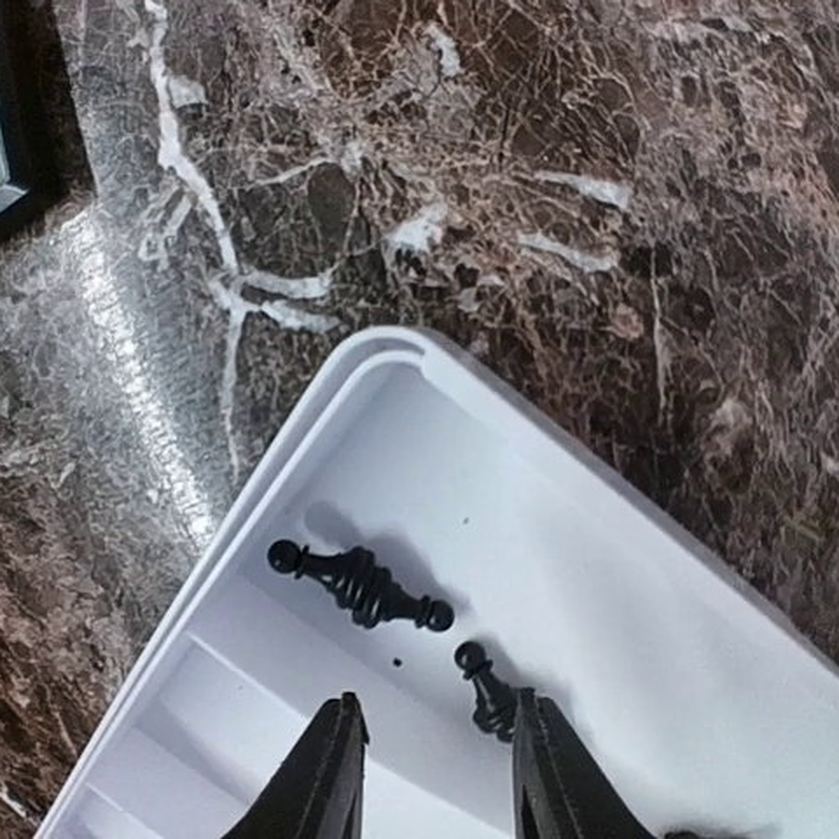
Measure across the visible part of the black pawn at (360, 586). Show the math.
Actual size: about 1.3 cm
Edges: (346, 608), (376, 563)
Size in the image = sqrt((376 - 346)^2 + (608 - 563)^2) = 54 px
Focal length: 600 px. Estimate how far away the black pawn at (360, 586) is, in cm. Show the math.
Depth = focal length * actual size / size in the image = 600 * 1.3 / 54 = 14.4 cm
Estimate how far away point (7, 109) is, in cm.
12.0
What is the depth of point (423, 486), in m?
0.142
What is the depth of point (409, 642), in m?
0.149
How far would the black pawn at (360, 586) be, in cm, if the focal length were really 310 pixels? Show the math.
Depth = focal length * actual size / size in the image = 310 * 1.3 / 54 = 7.5 cm
